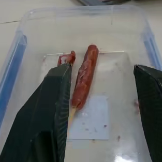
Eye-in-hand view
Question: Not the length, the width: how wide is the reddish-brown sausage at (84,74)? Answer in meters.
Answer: 0.018 metres

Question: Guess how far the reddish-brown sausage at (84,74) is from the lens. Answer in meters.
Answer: 0.224 metres

